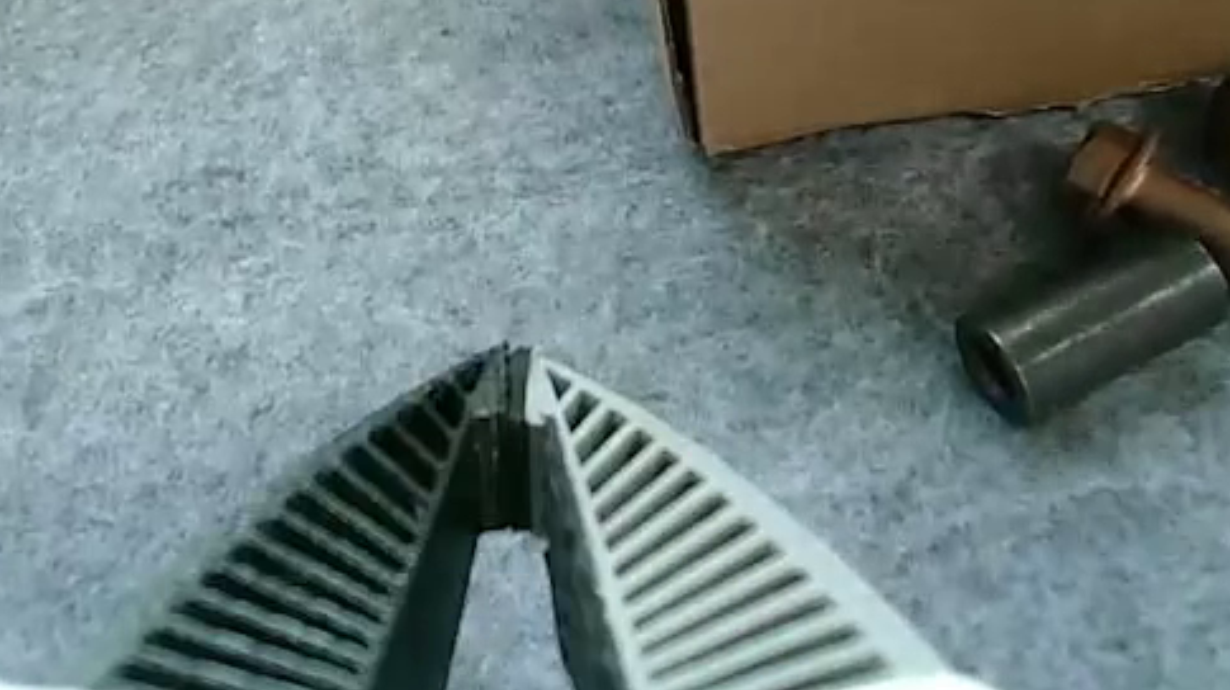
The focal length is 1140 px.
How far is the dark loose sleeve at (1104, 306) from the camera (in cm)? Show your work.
Physical span: about 3.6 cm
Edge pixels: (972, 379), (1206, 252)
Span in the image = sqrt((1206 - 972)^2 + (379 - 252)^2) = 266 px
Distance = focal length * physical span / span in the image = 1140 * 3.6 / 266 = 15.4 cm
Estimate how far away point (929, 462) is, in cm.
16.7
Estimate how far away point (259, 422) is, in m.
0.187
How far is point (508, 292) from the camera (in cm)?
19.1
